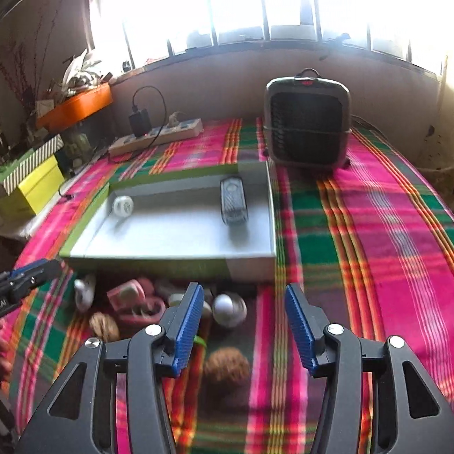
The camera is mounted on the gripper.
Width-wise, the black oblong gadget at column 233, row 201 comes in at 2.7 centimeters.
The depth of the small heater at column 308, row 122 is 23.7 centimeters.
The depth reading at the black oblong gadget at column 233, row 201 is 22.2 centimeters.
